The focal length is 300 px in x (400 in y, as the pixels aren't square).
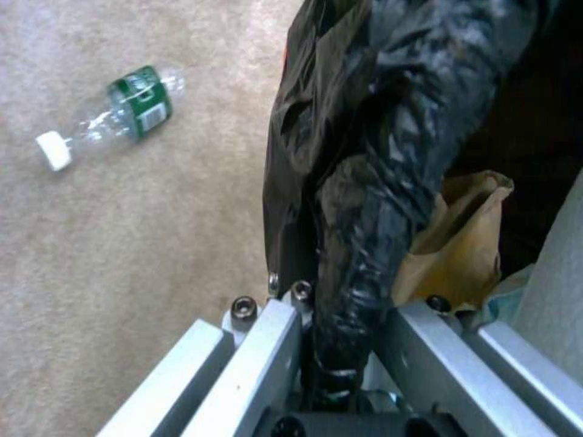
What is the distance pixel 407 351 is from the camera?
0.279 feet

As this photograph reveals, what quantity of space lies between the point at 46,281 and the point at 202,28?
0.391 meters

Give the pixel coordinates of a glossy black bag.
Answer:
[388,139]

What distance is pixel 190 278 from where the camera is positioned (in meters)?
0.387

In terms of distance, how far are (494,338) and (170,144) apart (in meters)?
0.435

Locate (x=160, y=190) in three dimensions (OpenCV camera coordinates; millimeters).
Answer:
(-179, -28, 404)

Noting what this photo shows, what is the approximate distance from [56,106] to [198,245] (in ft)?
0.724

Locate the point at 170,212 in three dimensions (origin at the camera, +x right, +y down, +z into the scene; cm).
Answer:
(-16.4, -0.5, 40.2)

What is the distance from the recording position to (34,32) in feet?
1.280

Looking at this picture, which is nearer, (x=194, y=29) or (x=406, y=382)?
(x=406, y=382)

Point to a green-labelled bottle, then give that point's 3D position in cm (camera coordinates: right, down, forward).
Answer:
[115,115], at (-21.8, -9.5, 36.5)

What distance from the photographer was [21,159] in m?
0.339

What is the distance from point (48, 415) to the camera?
0.924ft

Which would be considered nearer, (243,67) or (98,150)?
(98,150)

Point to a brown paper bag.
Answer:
(467,237)

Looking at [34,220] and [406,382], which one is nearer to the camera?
[406,382]

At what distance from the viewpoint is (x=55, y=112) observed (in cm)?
37.2

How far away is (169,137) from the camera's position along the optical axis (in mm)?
435

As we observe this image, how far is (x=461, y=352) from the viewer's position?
0.074m

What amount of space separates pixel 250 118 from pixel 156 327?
29.9 cm
